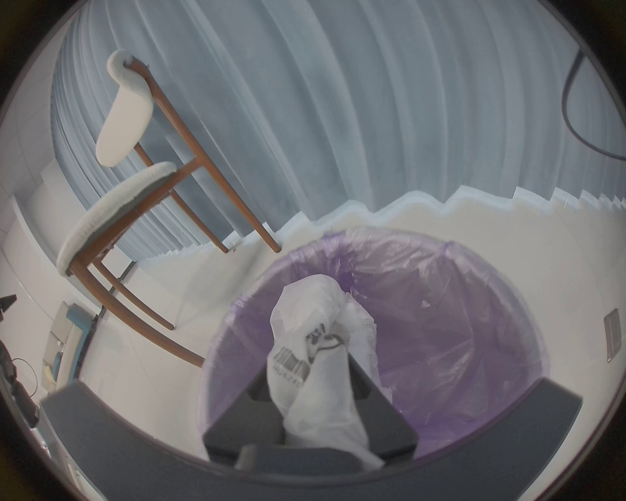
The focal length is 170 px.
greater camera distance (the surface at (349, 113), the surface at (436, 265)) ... the surface at (349, 113)
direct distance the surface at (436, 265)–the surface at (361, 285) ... 6.6 centimeters
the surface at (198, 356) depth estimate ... 31.0 centimeters
